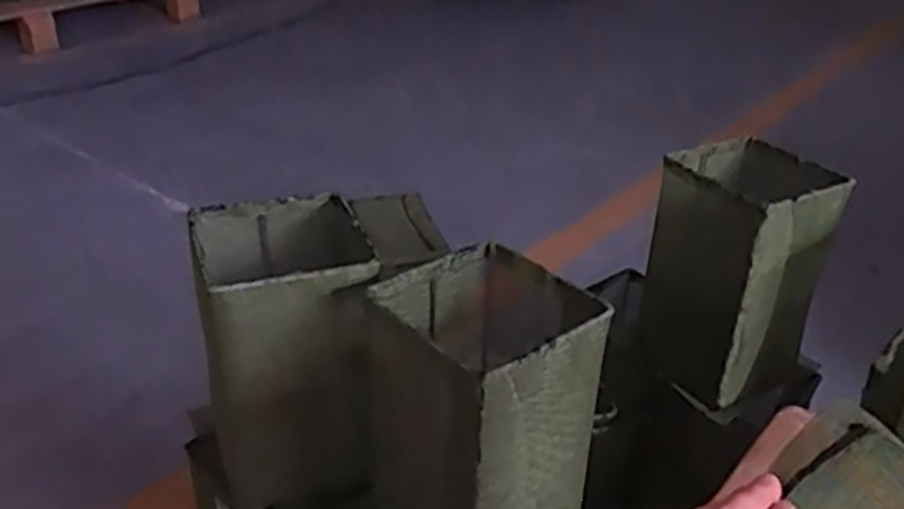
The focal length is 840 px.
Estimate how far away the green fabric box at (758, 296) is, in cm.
96.0
